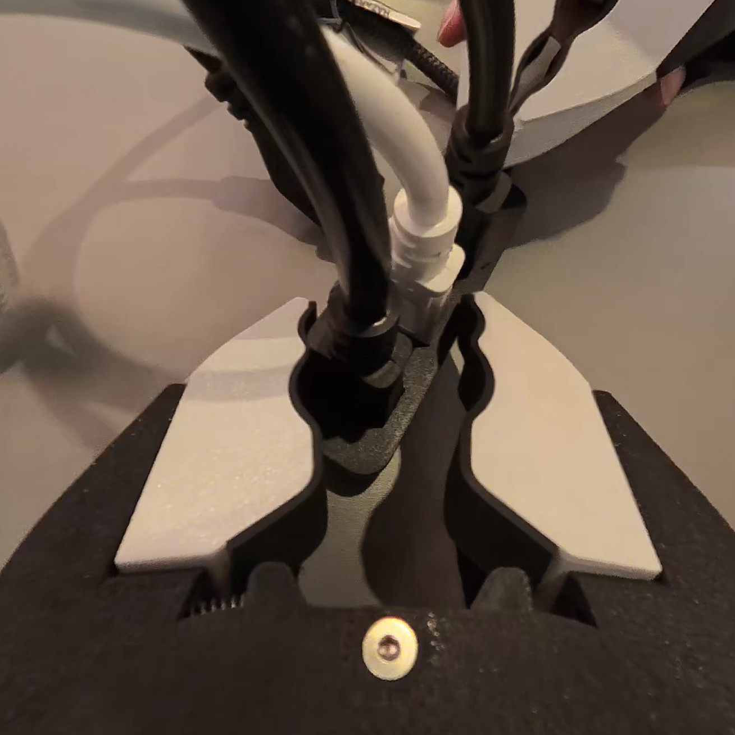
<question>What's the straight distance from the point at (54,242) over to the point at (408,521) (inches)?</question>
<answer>roughly 6.3 in</answer>
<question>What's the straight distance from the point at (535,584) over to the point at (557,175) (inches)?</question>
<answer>roughly 7.2 in</answer>
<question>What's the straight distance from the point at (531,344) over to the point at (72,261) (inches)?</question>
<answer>roughly 6.3 in</answer>
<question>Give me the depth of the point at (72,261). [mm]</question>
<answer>roughly 168 mm</answer>
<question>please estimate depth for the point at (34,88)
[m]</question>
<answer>roughly 0.189 m</answer>
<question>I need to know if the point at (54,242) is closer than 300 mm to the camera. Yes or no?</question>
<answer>yes</answer>
